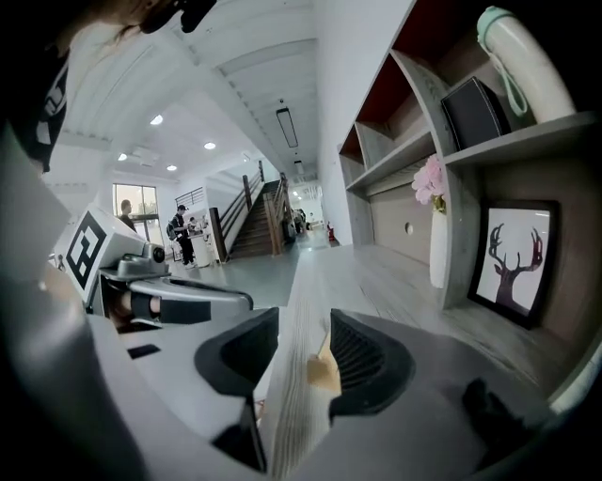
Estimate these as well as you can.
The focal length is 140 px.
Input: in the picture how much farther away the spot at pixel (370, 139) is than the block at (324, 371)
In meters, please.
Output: 0.30 metres
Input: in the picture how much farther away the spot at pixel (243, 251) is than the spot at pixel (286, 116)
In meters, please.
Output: 1.48 metres
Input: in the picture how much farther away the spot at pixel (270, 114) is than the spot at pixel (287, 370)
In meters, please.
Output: 1.80 metres
